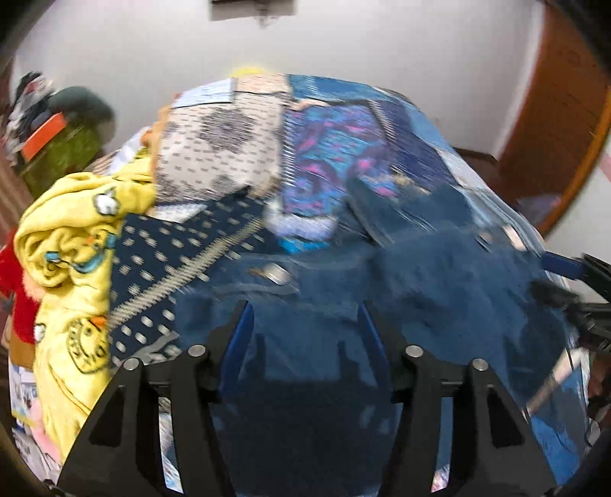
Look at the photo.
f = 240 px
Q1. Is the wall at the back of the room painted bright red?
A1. No, the back wall is a pale, whitish colour.

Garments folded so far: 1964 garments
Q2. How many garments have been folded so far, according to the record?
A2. 1964 garments

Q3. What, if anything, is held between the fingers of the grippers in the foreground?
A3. The grippers do not appear to be holding anything.

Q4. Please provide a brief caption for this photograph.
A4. Denim garment spread on a patchwork-covered bed

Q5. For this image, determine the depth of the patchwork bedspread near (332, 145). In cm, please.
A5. 38.2 cm

